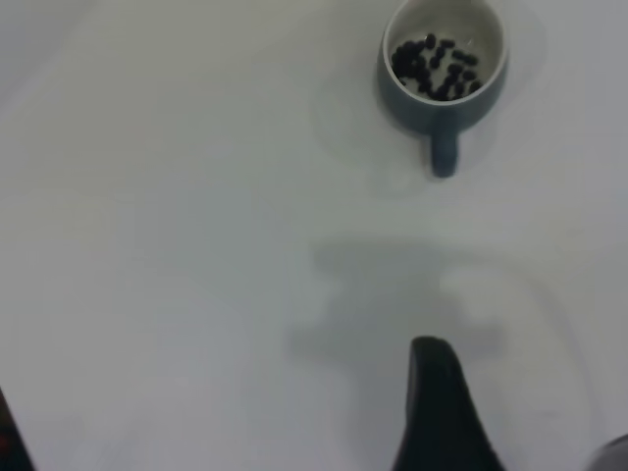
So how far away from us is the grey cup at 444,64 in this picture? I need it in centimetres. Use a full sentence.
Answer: The grey cup at 444,64 lies at roughly 45 cm from the camera.
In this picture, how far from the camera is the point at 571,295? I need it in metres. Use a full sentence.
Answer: The point at 571,295 sits 0.44 m from the camera.
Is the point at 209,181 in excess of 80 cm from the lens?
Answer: no
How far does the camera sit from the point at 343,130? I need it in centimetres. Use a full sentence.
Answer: Along the camera's viewing axis, the point at 343,130 is 47 cm out.
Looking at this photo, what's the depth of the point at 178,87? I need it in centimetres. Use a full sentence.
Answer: The distance between the lens and the point at 178,87 is 49 cm.
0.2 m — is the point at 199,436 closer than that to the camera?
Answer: no
